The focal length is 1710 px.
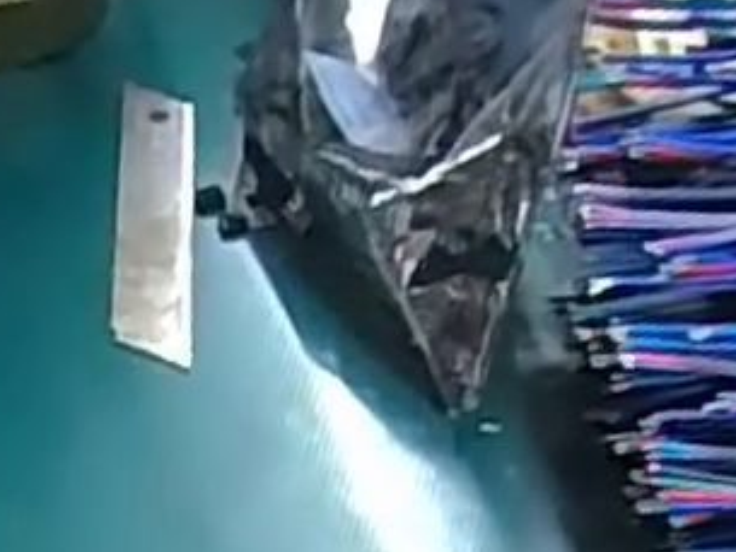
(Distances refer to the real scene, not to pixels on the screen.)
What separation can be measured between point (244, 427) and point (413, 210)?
58 mm

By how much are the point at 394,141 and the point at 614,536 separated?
3.90 inches

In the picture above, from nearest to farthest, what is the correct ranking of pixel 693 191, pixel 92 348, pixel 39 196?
1. pixel 693 191
2. pixel 92 348
3. pixel 39 196

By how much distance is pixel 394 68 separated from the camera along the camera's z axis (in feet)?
1.243

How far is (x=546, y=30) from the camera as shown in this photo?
0.338m

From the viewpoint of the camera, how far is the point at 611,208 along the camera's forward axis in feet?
1.099

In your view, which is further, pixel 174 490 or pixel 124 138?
pixel 124 138

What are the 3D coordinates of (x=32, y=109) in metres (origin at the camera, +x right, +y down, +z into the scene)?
(-0.086, -0.043, 0.447)

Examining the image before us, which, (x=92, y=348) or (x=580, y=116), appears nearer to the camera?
(x=580, y=116)

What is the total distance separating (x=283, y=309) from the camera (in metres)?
0.394

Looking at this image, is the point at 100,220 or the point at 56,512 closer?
the point at 56,512

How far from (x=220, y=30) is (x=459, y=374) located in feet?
0.451

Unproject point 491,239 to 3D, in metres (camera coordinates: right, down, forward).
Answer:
(0.025, -0.007, 0.352)

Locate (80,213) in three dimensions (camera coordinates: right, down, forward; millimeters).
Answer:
(-69, -15, 415)

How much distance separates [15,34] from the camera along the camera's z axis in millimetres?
444

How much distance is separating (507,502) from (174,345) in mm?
82

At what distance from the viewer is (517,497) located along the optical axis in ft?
1.192

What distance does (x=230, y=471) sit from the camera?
0.353m

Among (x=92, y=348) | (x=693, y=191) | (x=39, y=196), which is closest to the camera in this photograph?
(x=693, y=191)

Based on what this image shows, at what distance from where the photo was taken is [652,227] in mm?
330

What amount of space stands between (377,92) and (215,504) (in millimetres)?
100

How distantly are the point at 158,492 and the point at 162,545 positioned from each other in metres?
0.014

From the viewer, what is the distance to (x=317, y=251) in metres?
0.403
